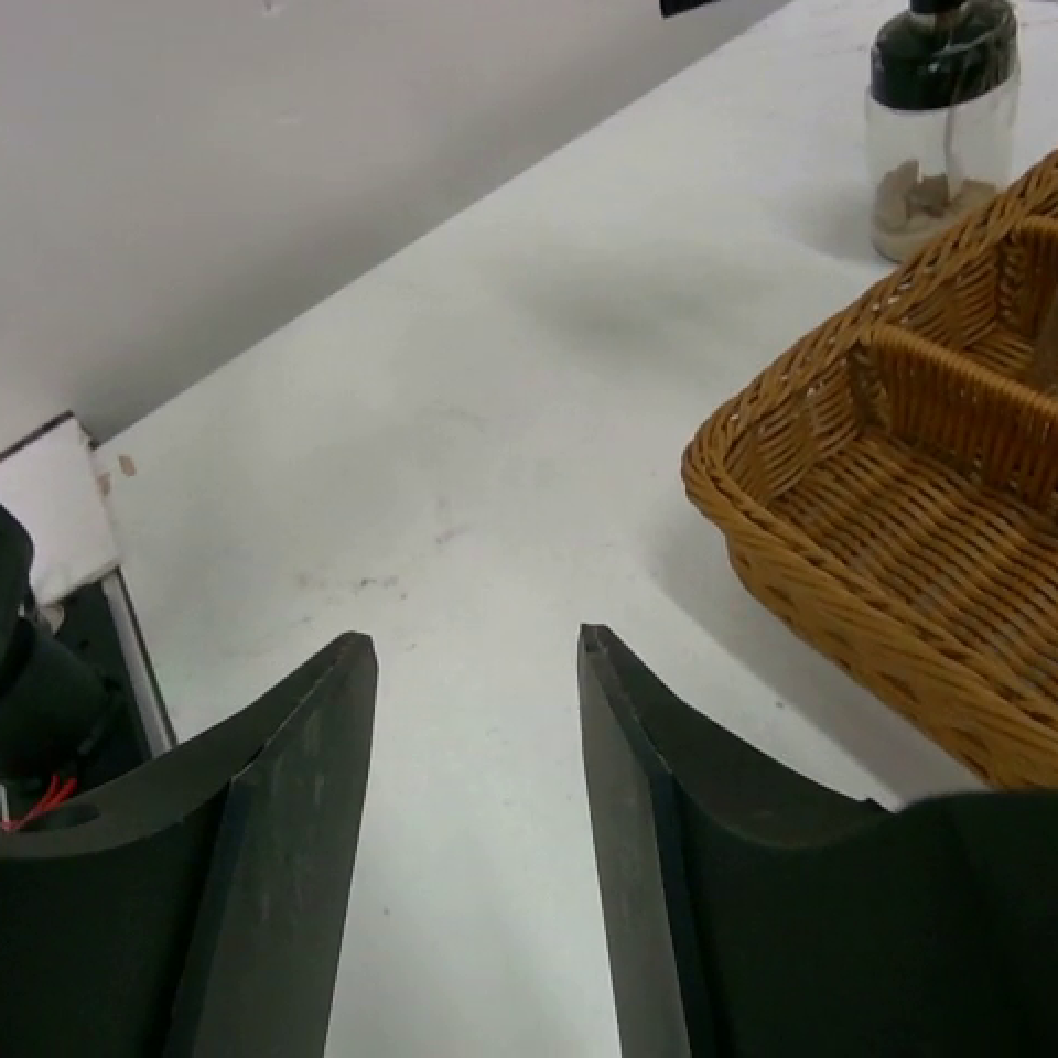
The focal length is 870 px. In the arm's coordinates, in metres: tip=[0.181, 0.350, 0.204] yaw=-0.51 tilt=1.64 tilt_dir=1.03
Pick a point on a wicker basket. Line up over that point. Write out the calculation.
Wicker basket: pixel (981, 549)
Going straight down, the gripper lands at: (678, 978)
Gap right in the image ≈ 0.137 m
Gap up in the image ≈ 0.128 m
Image right, in the arm's axes = (cos(yaw), sin(yaw)) = (cos(-0.51), sin(-0.51)) = (0.873, -0.488)
Image up, in the arm's axes = (-sin(yaw), cos(yaw)) = (0.488, 0.873)
Move = gap right × image right + gap up × image up = 0.137 × (0.873, -0.488) + 0.128 × (0.488, 0.873) = (0.182, 0.045) m
New position = tip + move = (0.181, 0.350) + (0.182, 0.045) = (0.363, 0.395) m
Length of the move = √(0.182² + 0.045²) = 0.187 m
Lined up before the move (within 0.02 m)? 0.187 ≥ 0.02, so no
